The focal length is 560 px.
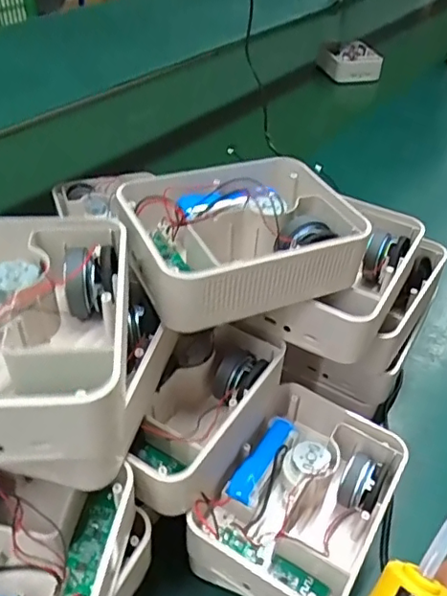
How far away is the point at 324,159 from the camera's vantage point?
1.229 meters

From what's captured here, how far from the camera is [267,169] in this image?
14.54 inches

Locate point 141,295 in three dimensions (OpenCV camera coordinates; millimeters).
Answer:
(-47, -1, 323)

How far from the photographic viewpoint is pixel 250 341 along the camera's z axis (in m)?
0.368

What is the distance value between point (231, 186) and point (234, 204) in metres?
0.015

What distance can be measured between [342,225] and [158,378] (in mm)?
139

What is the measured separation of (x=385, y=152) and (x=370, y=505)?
977 millimetres

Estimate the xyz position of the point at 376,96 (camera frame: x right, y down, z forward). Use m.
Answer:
(0.301, -0.396, 1.112)

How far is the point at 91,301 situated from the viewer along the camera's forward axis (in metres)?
0.279

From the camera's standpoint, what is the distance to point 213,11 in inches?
53.71

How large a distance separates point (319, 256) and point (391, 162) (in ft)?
3.138

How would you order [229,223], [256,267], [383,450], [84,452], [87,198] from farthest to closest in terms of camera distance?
[87,198] > [383,450] > [229,223] > [256,267] > [84,452]

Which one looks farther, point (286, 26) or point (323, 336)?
point (286, 26)

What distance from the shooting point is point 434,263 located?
1.449 ft

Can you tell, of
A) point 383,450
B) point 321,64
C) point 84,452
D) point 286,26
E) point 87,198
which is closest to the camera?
point 84,452

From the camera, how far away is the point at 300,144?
4.093ft

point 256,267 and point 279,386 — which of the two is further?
point 279,386

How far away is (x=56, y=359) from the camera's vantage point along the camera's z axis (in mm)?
232

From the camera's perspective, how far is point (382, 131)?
3.827ft

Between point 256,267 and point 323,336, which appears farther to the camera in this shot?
point 323,336

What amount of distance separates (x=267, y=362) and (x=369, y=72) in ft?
2.952

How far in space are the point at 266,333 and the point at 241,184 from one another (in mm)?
98

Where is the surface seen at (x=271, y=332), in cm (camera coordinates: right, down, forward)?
(3.1, 2.3, 36.5)
